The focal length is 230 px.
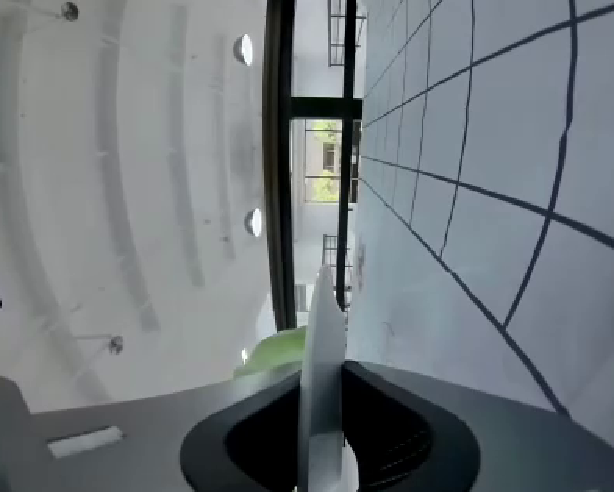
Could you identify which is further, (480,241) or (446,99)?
(446,99)

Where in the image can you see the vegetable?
(282, 345)

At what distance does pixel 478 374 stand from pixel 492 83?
5.57 inches

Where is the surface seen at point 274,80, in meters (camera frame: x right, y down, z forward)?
(-0.100, -0.453, 0.574)

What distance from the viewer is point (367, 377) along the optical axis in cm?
8.5

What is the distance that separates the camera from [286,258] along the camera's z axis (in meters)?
0.765

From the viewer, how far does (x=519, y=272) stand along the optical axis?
70mm

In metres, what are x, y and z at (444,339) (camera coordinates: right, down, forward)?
(0.086, 0.060, 0.129)

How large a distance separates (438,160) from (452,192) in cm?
3.3

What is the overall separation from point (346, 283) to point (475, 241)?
712 millimetres

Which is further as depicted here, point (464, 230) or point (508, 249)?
point (464, 230)

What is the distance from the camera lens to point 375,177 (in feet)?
1.179

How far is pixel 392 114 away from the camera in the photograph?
253 millimetres

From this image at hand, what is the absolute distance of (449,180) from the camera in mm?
129

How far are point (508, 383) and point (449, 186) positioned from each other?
0.371 feet

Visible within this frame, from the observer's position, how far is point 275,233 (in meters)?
0.731

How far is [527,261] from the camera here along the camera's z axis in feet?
0.216

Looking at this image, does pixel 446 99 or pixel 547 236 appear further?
pixel 446 99
